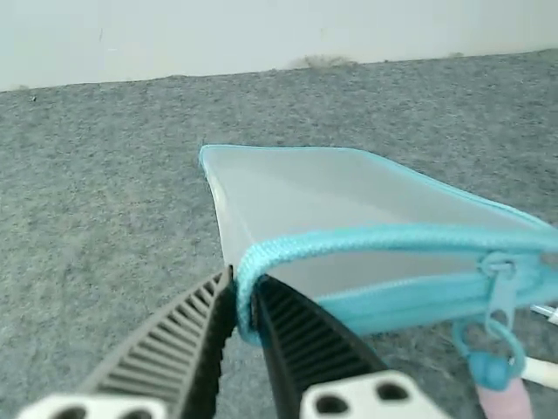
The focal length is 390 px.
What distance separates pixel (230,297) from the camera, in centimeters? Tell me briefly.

The range from the camera to pixel (230,297) is 11.8 centimeters.

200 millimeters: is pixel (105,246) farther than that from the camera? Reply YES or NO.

YES

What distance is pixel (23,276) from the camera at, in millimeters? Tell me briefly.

Measured from the camera, pixel (23,276) is 271 millimeters away.

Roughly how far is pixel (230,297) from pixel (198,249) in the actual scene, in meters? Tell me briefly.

The distance from pixel (230,297) to pixel (198,249) is 0.167 meters.

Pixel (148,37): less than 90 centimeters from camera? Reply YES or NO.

YES

